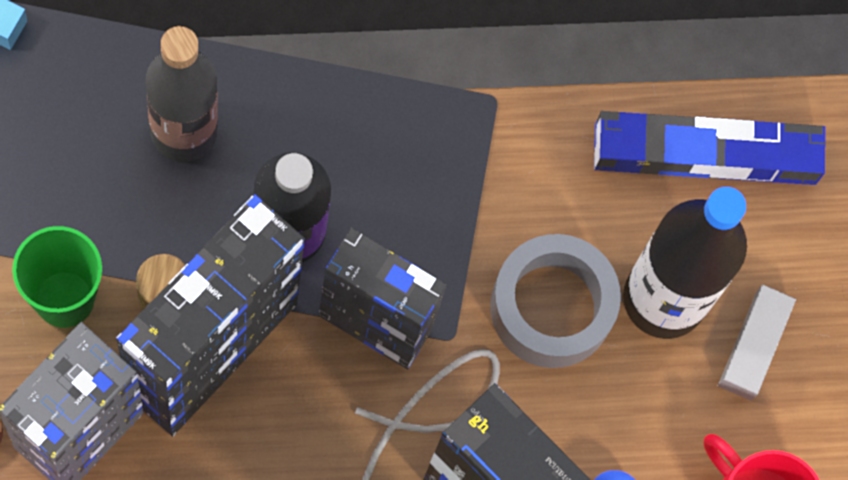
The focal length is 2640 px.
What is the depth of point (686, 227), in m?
2.127
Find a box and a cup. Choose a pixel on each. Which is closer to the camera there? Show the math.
Box: pixel (213, 313), depth ≈ 208.0 cm
Cup: pixel (58, 275), depth ≈ 230.9 cm
Depths: 208.0 < 230.9
Closer: box
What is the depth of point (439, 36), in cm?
319.7
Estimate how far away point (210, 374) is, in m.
2.205
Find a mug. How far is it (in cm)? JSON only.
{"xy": [756, 463], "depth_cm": 227.9}
